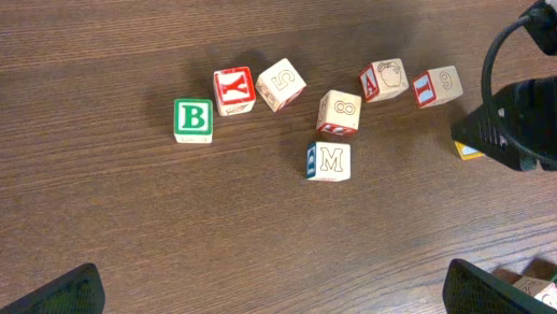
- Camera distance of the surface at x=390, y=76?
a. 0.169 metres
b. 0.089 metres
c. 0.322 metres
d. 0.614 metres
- c.
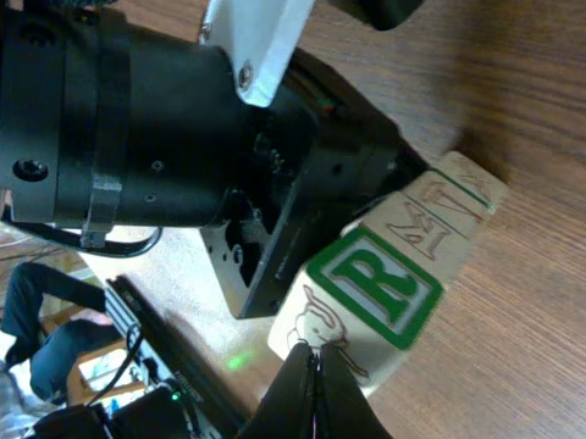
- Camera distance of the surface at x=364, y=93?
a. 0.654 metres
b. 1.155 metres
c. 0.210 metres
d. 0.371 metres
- c.
